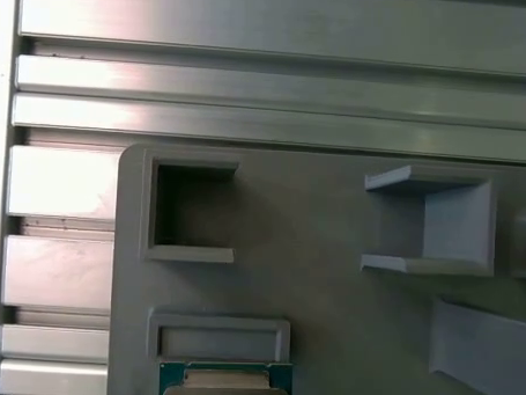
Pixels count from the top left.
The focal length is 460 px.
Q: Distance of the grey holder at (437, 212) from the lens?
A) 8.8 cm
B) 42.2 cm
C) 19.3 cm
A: C)
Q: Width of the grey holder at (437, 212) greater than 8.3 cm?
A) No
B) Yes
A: A)
